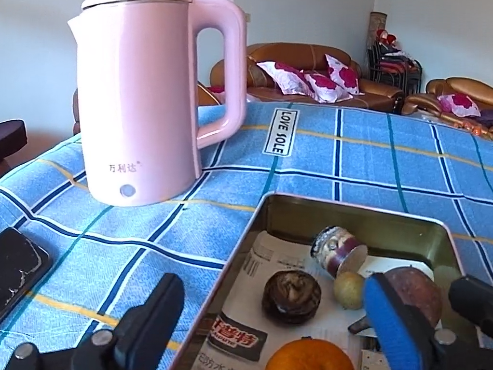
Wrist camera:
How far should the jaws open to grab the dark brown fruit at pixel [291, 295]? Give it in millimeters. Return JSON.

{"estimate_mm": 36}

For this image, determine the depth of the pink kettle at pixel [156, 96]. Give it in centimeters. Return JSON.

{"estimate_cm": 25.4}

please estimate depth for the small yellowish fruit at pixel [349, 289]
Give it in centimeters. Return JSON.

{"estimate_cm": 18.3}

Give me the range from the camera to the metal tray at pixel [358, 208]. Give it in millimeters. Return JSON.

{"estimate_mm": 223}

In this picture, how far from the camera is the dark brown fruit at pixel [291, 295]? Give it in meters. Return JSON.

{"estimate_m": 0.174}

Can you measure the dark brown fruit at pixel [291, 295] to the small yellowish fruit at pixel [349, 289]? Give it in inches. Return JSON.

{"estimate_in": 1.6}

